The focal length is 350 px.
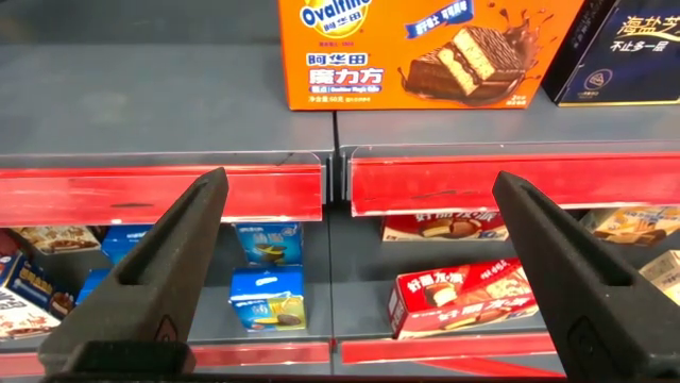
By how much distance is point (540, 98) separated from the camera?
0.265m

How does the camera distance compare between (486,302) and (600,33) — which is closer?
(600,33)

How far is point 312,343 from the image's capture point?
20.98 inches

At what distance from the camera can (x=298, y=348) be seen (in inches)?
20.90

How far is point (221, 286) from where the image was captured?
567mm

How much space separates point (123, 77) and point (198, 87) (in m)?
0.066

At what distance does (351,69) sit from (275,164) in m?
0.080

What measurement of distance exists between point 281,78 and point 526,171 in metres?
0.196

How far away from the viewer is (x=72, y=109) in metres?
0.256

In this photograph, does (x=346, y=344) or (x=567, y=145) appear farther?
(x=346, y=344)

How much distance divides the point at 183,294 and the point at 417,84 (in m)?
0.202

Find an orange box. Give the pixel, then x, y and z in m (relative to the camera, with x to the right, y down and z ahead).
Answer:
[425,52], at (0.055, -0.088, 0.220)

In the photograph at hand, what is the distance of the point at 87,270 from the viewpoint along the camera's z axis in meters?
0.574

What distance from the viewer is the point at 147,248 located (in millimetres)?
85

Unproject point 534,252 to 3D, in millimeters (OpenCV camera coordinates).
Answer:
(55, 17, 97)

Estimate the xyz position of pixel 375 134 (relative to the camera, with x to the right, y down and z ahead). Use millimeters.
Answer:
(25, -39, 240)

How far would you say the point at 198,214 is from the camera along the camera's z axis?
0.324 feet

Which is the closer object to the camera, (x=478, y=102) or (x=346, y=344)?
(x=478, y=102)
